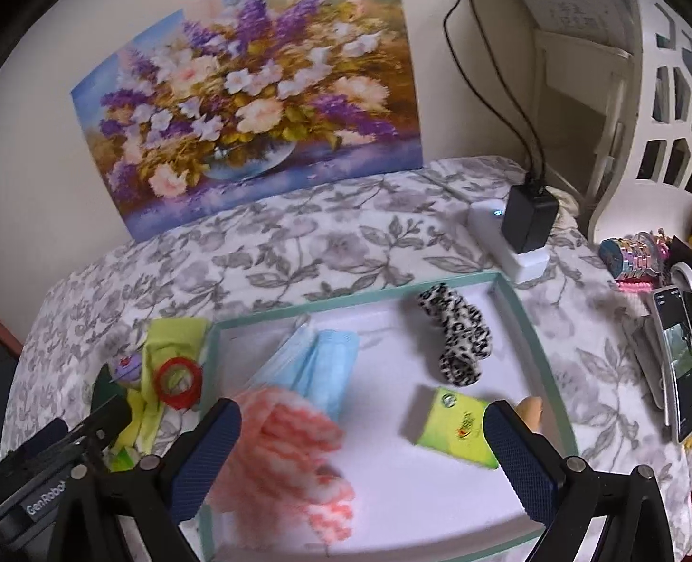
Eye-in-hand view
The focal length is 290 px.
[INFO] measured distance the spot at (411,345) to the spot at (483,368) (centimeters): 7
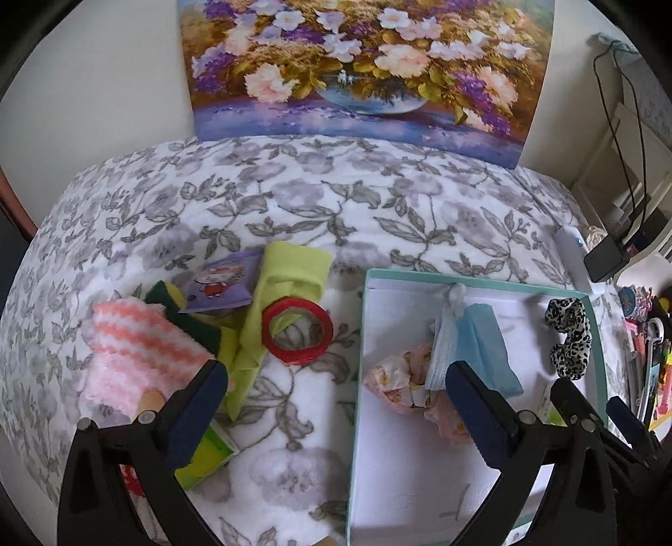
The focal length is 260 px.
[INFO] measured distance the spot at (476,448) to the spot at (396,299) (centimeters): 16
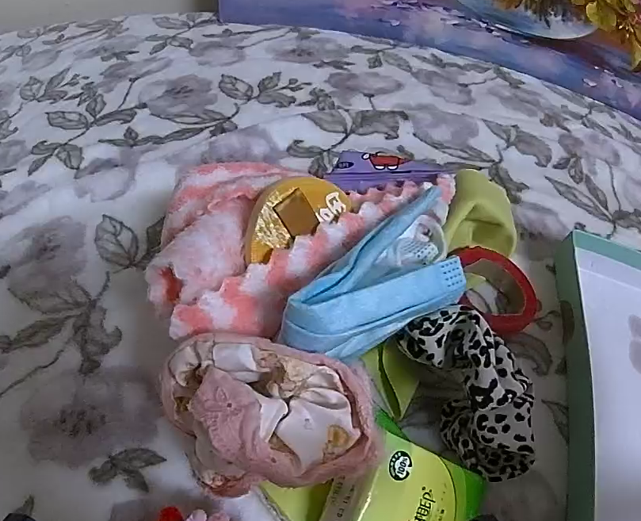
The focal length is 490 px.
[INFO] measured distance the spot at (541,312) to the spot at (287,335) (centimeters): 19
